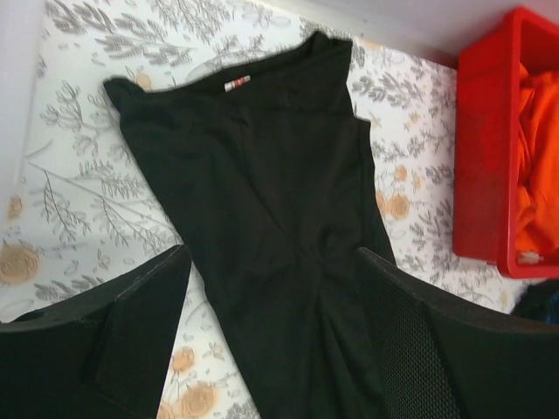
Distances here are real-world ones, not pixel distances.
From the spot at (287,313), how far is the spot at (243,182)?
Answer:
Roughly 12.8 centimetres.
Measure the straight-line distance from the spot at (233,350) to the spot at (334,119).
Answer:
Roughly 23.8 centimetres.
In this picture, how far from the camera is the spot at (514,270)?
Answer:
Roughly 35.5 centimetres.
Where along the depth axis is the spot at (63,382), counting from the camera?
Answer:
Roughly 6.3 centimetres.
